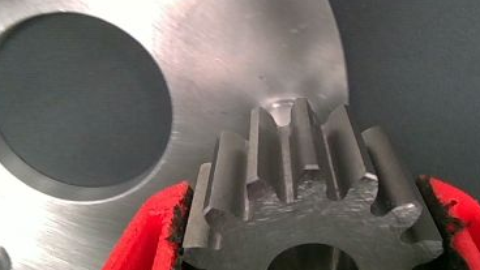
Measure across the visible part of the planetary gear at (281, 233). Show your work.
True span ~ 3.8 cm
Opposite edges: (189, 216), (426, 262)
Span in pixels = sqrt((426 - 189)**2 + (262 - 216)**2) = 241 px
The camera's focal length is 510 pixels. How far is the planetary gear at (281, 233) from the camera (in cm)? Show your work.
Depth = focal length * true span / span in pixels = 510 * 3.8 / 241 = 8.0 cm
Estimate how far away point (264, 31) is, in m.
0.12
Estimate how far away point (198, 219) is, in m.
0.08
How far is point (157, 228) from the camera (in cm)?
8.1
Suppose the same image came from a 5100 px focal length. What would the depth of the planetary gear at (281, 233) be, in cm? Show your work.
Depth = focal length * true span / span in pixels = 5100 * 3.8 / 241 = 80.4 cm
